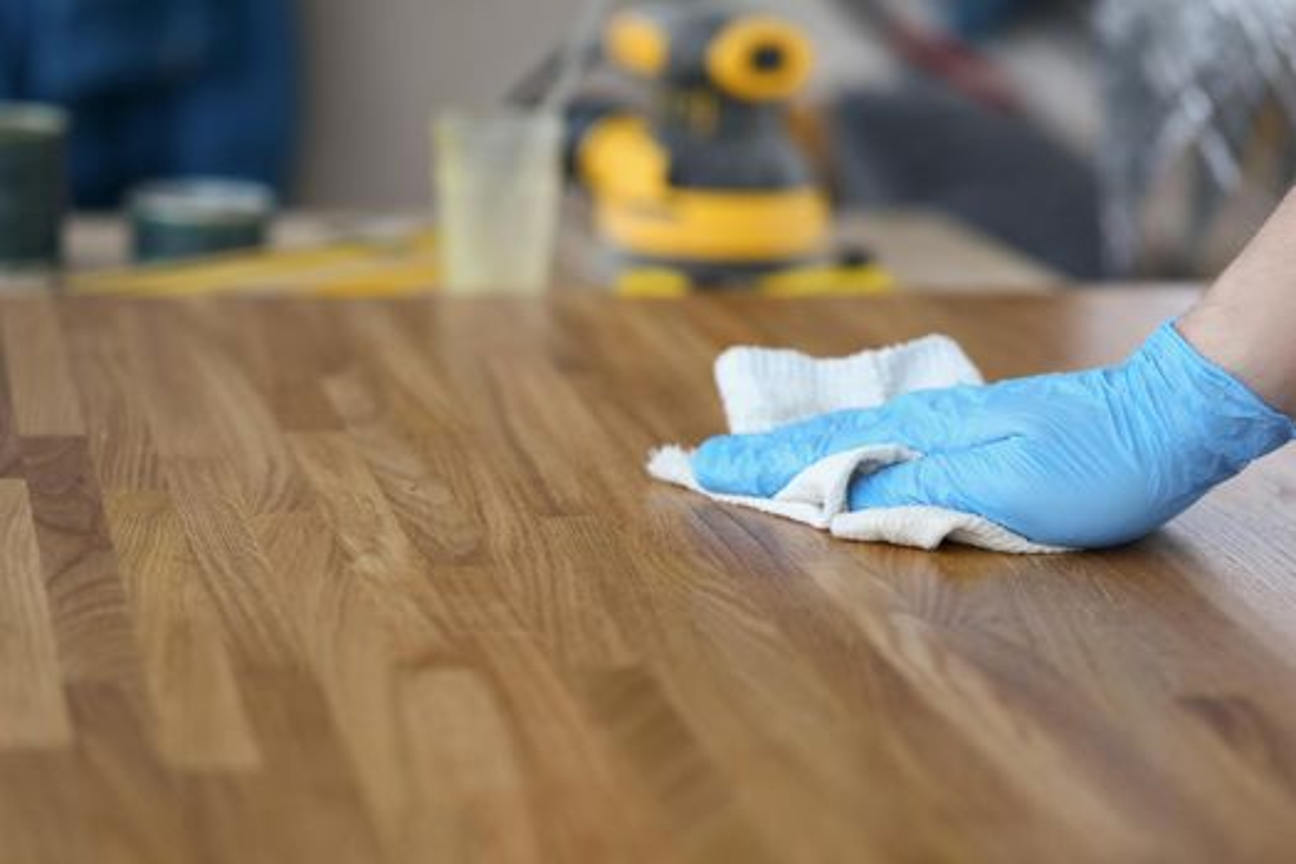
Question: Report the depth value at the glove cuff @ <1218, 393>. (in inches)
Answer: Approximately 69.1 inches.

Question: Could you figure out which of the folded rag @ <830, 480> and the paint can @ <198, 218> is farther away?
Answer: The more distant is the paint can.

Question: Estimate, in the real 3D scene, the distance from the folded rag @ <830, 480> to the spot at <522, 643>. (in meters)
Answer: Roughly 0.218 meters in a straight line.

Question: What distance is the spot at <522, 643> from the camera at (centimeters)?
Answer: Around 160.6 centimeters.

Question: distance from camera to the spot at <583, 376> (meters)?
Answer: Estimated at 2.082 meters.

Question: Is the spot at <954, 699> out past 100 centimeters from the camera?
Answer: Yes.

